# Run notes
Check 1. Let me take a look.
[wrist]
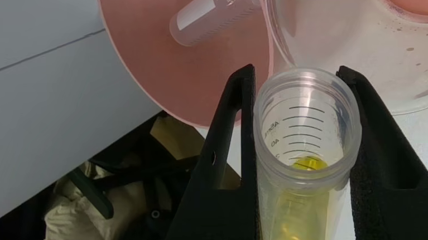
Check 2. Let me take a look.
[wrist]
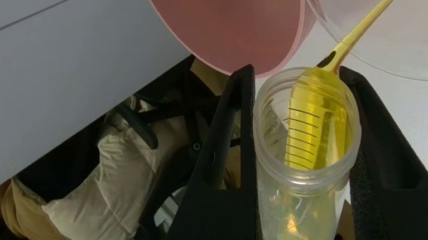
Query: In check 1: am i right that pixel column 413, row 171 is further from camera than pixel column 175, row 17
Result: no
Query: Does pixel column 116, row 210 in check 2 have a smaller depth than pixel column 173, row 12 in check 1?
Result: no
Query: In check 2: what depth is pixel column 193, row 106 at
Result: 1091 mm
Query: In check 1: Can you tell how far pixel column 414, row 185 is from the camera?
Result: 74 mm
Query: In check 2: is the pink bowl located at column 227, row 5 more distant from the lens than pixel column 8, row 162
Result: no
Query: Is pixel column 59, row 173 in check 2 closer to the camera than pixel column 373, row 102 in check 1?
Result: no
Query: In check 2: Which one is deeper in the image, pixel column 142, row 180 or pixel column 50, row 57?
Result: pixel column 142, row 180
